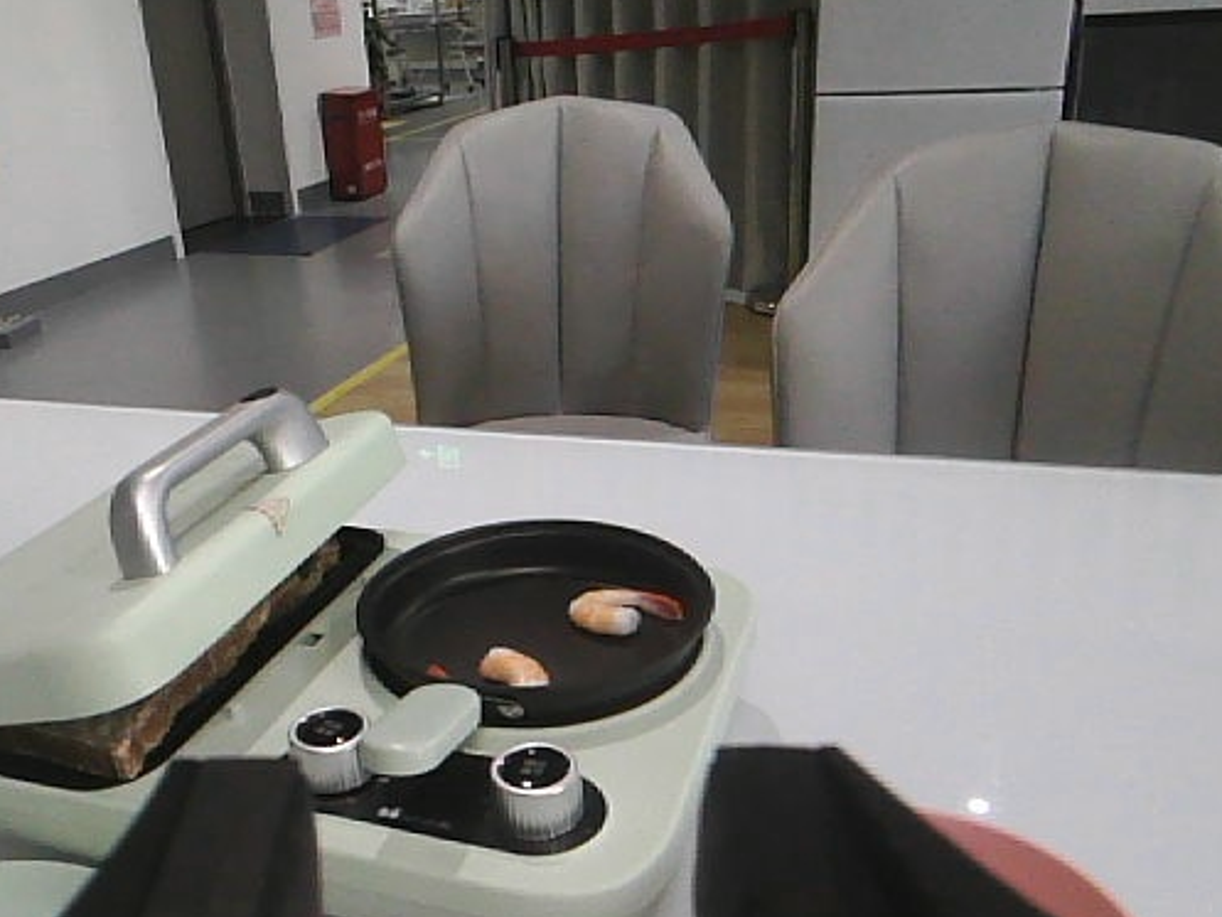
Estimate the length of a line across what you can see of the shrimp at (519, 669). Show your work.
Physical size ≈ 3.0 cm
Opposite edges: (483, 659), (549, 678)
Size in pixels = √((549 - 483)² + (678 - 659)²) = 69 px
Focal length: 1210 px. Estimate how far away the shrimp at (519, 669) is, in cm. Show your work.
Depth = focal length × physical size / size in pixels = 1210 × 3.0 / 69 = 52.6 cm
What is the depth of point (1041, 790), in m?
0.527
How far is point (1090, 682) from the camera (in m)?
0.600
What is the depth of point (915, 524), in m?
0.773
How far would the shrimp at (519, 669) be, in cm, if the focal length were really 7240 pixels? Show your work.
Depth = focal length × physical size / size in pixels = 7240 × 3.0 / 69 = 314.8 cm
